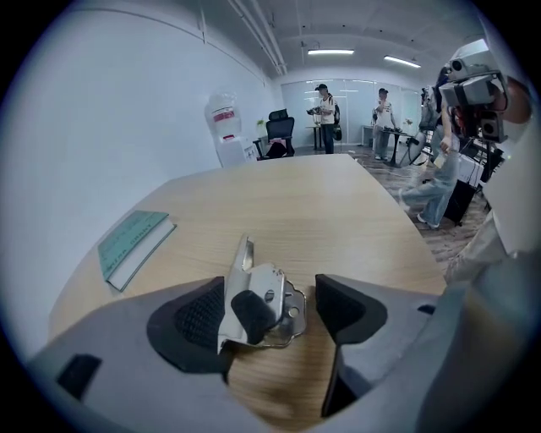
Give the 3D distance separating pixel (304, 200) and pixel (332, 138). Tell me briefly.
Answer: Going straight from pixel (304, 200) to pixel (332, 138) covers 304.1 cm.
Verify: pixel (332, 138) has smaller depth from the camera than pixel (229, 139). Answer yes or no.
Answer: no
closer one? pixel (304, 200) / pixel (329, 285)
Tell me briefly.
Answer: Of pixel (304, 200) and pixel (329, 285), the lower depth value goes to pixel (329, 285).
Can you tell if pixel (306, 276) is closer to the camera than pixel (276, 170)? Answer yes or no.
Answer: yes
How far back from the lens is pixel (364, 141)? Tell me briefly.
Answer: From the lens, pixel (364, 141) is about 363.9 cm away.
